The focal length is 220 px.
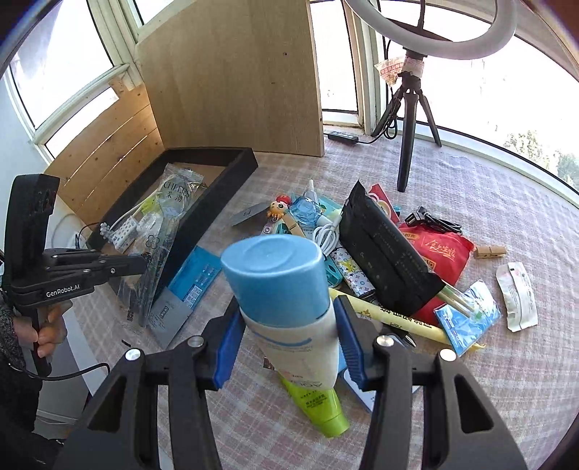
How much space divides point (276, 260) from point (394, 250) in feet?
0.477

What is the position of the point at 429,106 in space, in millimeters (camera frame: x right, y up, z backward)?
(240, 231, -275)

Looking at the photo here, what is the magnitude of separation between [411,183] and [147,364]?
1.290 feet

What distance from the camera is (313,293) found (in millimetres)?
88

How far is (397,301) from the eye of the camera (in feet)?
0.639

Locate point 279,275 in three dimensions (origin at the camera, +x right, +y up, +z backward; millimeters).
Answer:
(-4, -13, -81)

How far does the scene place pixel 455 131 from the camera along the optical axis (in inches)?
13.63

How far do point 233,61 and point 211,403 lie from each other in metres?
0.566

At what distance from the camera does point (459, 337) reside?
0.162m

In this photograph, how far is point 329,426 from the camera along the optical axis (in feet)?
0.495

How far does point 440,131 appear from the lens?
362 millimetres

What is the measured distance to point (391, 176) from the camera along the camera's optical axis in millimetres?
341

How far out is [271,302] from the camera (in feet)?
0.281

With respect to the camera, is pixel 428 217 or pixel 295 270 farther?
pixel 428 217

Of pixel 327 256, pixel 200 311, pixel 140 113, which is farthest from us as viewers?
pixel 140 113

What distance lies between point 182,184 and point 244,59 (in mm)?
308

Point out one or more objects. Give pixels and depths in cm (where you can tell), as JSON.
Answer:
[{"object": "green tube", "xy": [318, 409], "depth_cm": 16.5}, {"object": "red bag", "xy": [442, 253], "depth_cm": 20.1}, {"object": "worktop", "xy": [512, 374]}, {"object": "blue cap", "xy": [286, 289], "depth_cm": 8.3}, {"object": "black pouch", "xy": [383, 260], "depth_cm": 20.5}]

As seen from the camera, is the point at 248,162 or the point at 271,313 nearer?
the point at 271,313
